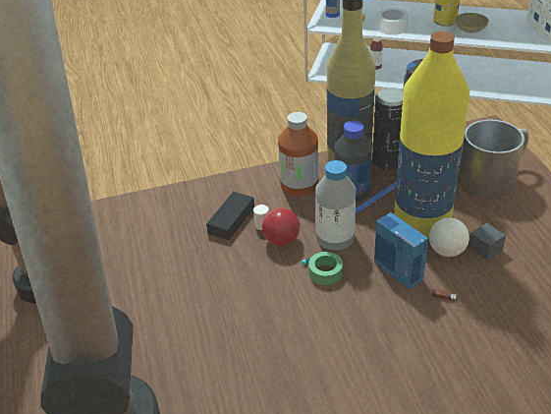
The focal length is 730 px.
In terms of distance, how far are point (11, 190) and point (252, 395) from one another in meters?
0.43

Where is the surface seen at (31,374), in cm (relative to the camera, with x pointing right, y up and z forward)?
(-31.5, -21.6, 94.1)

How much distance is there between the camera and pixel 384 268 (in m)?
1.05

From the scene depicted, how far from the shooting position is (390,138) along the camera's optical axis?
3.876ft

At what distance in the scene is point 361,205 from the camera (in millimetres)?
1150

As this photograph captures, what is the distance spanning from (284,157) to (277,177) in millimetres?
85

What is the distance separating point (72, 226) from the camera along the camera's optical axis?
2.064 feet

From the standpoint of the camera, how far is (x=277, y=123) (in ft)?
8.01

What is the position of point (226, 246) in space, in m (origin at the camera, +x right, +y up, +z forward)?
(-0.075, -0.060, 1.106)

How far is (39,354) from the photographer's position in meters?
0.96

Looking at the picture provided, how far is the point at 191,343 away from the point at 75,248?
359mm

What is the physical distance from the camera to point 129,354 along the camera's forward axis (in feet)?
2.59

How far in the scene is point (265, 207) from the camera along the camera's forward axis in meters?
1.12

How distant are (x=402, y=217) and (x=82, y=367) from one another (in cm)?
55.0

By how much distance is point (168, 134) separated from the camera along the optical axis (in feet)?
7.95

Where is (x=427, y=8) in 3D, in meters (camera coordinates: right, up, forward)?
(0.542, 0.706, 2.590)
